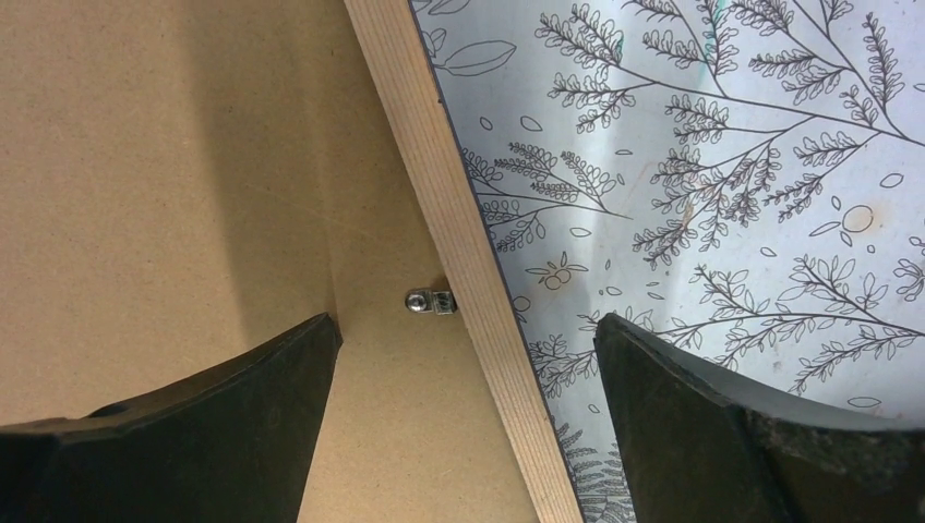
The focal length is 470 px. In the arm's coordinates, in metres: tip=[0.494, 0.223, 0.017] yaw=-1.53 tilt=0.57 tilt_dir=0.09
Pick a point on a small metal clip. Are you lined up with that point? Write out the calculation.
Small metal clip: at (425, 300)
Going straight down, the gripper lands at: (464, 324)
Gap right in the image ≈ -0.012 m
Gap up in the image ≈ 0.005 m
Image right, in the arm's axes = (cos(yaw), sin(yaw)) = (cos(-1.53), sin(-1.53)) = (0.041, -0.999)
Image up, in the arm's axes = (-sin(yaw), cos(yaw)) = (0.999, 0.041)
Move = gap right × image right + gap up × image up = -0.012 × (0.041, -0.999) + 0.005 × (0.999, 0.041) = (0.005, 0.012) m
New position = tip + move = (0.494, 0.223) + (0.005, 0.012) = (0.499, 0.235) m
Distance to move = √(0.005² + 0.012²) = 0.013 m
Lined up (within 0.02 m)? 0.013 < 0.02, so yes
